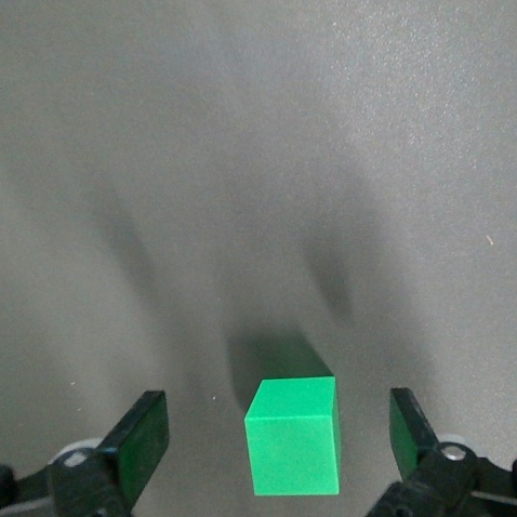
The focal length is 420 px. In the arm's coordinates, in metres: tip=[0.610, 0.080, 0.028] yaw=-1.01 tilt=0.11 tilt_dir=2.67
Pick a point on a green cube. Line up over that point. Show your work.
Green cube: at (293, 437)
Where the gripper would land: (279, 420)
Gap right in the picture: about 0.006 m
Gap up in the picture: about -0.005 m
Picture right, in the arm's axes = (cos(yaw), sin(yaw)) = (cos(-1.01), sin(-1.01)) = (0.532, -0.847)
Picture up, in the arm's axes = (-sin(yaw), cos(yaw)) = (0.847, 0.532)
Move = gap right * picture right + gap up * picture up = 0.006 * (0.532, -0.847) + (-0.005) * (0.847, 0.532) = (-0.001, -0.008) m
New position = tip + move = (0.610, 0.080) + (-0.001, -0.008) = (0.609, 0.072) m
Length of the move = sqrt((-0.001)^2 + (-0.008)^2) = 0.008 m
Lined up before the move (within 0.02 m)? 0.008 < 0.02, so yes
